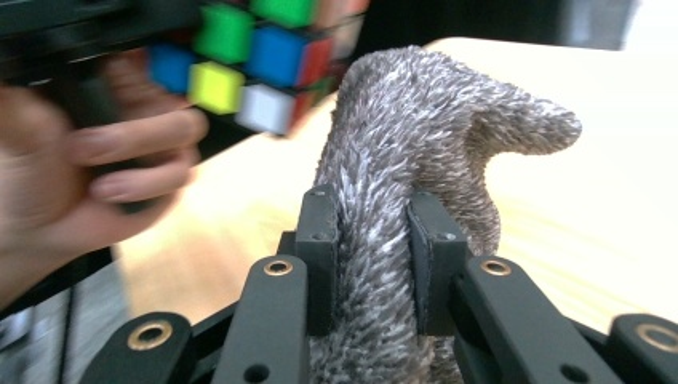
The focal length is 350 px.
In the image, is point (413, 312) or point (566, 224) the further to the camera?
point (566, 224)

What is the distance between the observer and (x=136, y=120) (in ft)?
0.560

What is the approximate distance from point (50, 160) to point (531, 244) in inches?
11.13

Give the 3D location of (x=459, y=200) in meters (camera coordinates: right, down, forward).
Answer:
(0.039, 0.003, 0.111)

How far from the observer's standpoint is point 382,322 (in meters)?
0.080

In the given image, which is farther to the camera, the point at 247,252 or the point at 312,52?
the point at 247,252

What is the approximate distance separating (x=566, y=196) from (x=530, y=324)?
0.257 meters

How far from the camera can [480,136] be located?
0.112 meters

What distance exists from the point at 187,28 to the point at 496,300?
108mm

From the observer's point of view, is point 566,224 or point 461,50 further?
point 461,50

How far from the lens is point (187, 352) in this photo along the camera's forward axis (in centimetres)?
5.6

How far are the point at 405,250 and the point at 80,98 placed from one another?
6.20 inches

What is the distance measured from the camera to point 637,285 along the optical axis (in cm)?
20.2

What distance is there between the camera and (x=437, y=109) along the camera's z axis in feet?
0.324

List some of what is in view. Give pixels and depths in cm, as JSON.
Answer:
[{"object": "grey fuzzy cloth", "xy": [408, 184], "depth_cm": 9.3}, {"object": "cube", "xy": [255, 55], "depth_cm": 10.7}]

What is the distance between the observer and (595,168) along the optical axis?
0.282 m

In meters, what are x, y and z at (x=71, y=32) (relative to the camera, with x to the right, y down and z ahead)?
(-0.082, -0.049, 0.106)

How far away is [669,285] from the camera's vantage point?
19.7 cm
